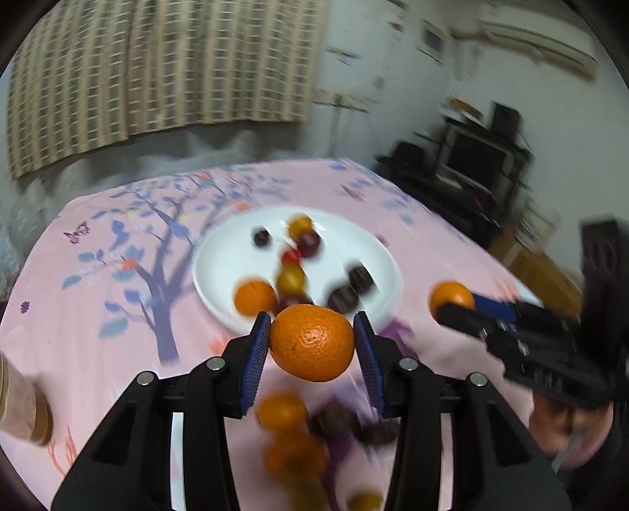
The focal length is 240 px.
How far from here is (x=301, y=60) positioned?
746 mm

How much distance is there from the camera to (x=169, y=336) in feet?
0.689

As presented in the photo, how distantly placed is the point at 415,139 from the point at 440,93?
45.3cm

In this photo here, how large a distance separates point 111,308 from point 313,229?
304 mm

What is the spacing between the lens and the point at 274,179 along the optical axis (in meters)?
0.564

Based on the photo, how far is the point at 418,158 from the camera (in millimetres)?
1135

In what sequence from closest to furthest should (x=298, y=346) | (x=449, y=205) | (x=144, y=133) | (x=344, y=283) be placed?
(x=298, y=346) < (x=344, y=283) < (x=144, y=133) < (x=449, y=205)

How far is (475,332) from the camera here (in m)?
0.120

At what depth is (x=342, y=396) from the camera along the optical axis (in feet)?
0.632

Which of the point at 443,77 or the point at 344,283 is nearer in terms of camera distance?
the point at 344,283

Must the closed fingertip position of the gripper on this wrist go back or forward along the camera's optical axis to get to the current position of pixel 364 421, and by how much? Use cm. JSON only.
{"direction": "forward", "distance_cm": 4.5}

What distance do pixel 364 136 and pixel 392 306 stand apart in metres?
1.238

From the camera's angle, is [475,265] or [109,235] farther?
[475,265]

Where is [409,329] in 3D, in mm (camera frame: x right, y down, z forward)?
(116, 83, 262)

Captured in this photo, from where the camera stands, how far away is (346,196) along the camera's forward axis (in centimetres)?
53.9

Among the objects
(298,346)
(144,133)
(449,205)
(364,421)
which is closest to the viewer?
(298,346)

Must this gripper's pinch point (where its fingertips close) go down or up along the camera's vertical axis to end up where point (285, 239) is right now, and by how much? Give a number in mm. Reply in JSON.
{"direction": "up", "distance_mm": 63}

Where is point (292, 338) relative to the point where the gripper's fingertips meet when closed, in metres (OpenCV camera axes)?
(-0.009, 0.002, -0.022)

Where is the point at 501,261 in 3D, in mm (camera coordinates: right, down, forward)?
(996, 16, 981)

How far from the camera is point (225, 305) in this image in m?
0.243

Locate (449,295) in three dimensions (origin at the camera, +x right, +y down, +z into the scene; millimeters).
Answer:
(98, 25, 149)

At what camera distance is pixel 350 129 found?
1.157m

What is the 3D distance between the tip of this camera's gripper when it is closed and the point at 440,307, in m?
0.090

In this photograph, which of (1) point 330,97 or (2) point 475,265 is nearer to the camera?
(2) point 475,265

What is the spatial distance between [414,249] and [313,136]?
940 mm

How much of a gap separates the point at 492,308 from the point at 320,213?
299mm

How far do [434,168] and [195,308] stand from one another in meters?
1.667
